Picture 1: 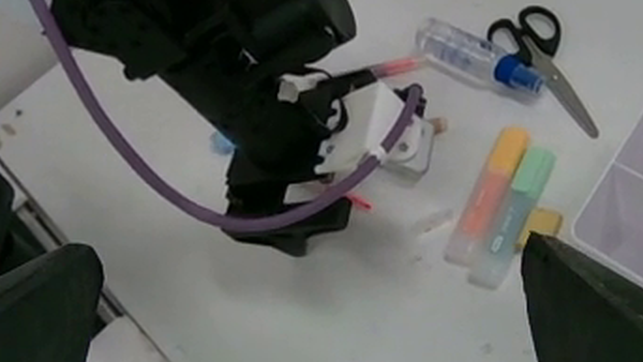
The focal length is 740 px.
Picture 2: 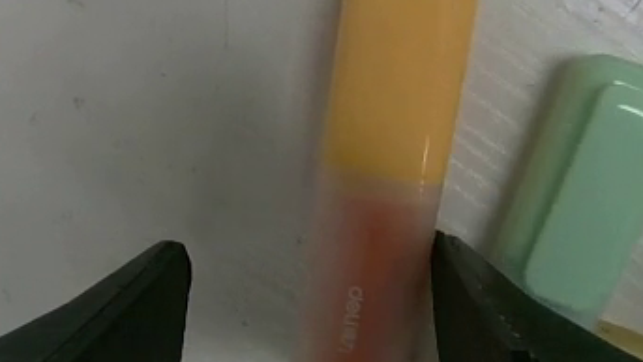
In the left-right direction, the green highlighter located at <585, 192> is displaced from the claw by 5.2 cm right.
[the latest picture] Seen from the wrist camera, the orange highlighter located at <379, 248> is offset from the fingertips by 1.3 cm right.
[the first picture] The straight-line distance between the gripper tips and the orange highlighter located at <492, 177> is 43.1 cm.
